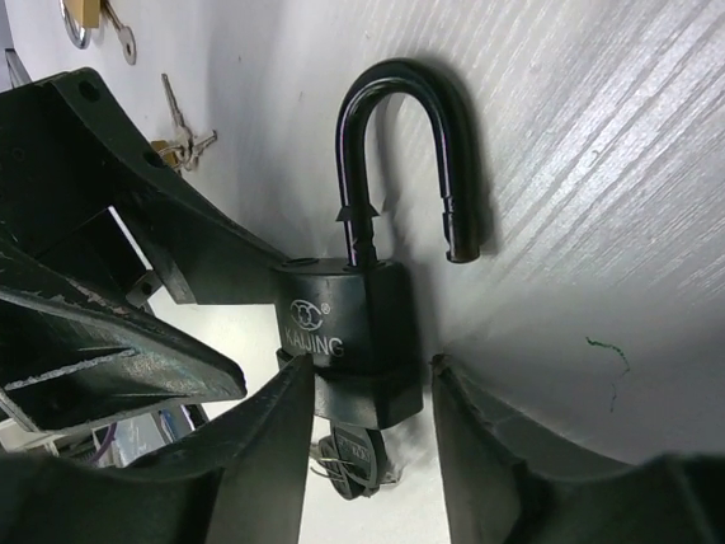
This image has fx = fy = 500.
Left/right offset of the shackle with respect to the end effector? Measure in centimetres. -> right by 0.9
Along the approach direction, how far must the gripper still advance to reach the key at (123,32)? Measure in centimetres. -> 20.5
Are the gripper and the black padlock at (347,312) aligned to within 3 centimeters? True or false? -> true
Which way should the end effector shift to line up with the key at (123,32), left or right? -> left
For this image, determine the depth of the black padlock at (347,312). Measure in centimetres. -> 14.2
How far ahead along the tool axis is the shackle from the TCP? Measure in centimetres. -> 3.6
